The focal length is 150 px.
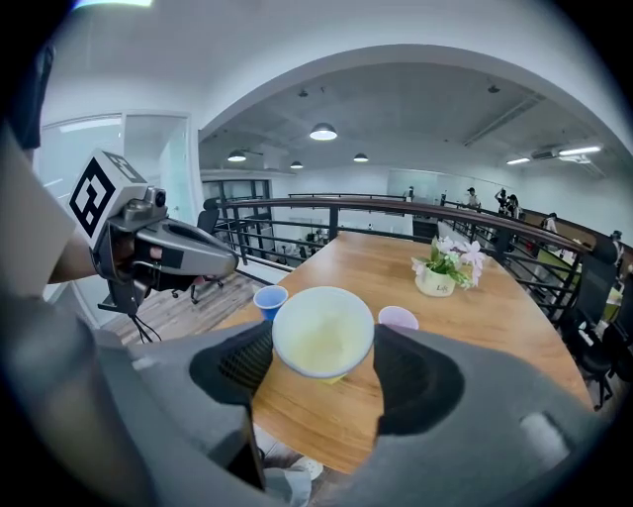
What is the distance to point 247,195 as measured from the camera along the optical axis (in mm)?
5784

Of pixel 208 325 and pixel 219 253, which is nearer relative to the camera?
pixel 219 253

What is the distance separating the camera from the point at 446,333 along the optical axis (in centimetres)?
26.5

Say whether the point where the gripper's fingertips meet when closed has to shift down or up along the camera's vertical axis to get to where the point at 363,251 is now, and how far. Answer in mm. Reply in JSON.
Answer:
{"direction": "up", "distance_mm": 46}

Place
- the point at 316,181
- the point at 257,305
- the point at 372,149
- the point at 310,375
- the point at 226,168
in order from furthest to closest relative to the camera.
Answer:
the point at 316,181 → the point at 372,149 → the point at 226,168 → the point at 257,305 → the point at 310,375

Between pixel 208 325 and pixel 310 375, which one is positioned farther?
pixel 208 325

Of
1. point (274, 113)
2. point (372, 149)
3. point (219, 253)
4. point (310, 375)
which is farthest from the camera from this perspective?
point (372, 149)

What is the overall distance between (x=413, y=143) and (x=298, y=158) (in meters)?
4.587

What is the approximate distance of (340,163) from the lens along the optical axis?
18.016ft

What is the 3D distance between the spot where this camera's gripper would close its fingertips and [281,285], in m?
0.387

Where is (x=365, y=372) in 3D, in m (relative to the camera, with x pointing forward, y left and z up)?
(0.215, -0.080, -0.218)

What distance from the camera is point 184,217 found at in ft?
6.704

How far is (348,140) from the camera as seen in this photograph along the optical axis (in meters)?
4.844

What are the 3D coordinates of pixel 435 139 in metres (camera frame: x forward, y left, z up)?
(3.666, -3.975, 3.802)

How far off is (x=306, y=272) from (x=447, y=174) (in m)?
6.600

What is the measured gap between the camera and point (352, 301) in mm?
104

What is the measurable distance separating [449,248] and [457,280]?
0.305ft

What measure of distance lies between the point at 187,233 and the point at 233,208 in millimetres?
1881

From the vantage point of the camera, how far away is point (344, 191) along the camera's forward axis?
5993 mm

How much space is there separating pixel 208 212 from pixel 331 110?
13.131 ft

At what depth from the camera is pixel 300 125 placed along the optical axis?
3874 mm

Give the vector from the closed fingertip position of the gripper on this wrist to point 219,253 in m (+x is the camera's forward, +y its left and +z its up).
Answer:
(0.031, 0.097, 0.050)

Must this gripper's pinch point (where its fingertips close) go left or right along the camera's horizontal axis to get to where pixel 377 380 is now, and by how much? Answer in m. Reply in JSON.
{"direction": "right", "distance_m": 0.105}

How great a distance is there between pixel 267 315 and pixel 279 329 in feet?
0.760

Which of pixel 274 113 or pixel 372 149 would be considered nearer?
pixel 274 113

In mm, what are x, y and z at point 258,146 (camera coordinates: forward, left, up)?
(4502, 2191, 3695)

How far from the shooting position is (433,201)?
15.858ft
